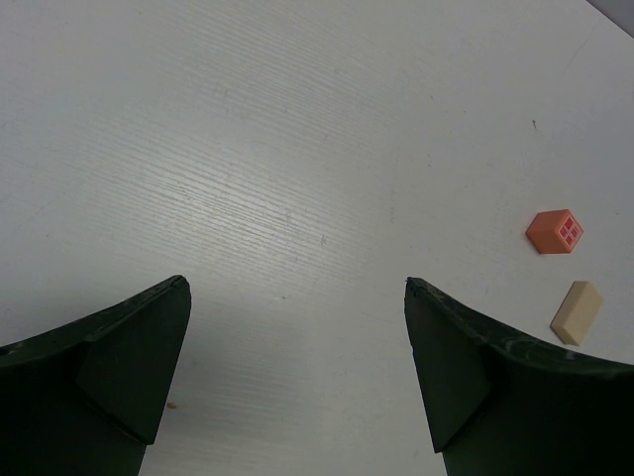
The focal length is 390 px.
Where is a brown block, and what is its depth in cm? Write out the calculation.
Position in the image: (576, 316)
Edges: (561, 304), (593, 321)
Apparent size = √((593 − 561)² + (321 − 304)²) = 36 px
Physical size ≈ 3.4 cm
Depth = focal length × physical size / apparent size = 390 × 3.4 / 36 = 36.8 cm
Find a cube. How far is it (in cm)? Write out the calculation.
Position in the image: (556, 232)
Edges: (554, 210), (554, 253)
Apparent size = 253 − 210 = 43 px
Physical size ≈ 4.0 cm
Depth = focal length × physical size / apparent size = 390 × 4.0 / 43 = 36.3 cm
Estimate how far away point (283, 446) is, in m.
0.276
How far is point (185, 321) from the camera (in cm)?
14.6
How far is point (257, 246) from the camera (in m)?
0.276
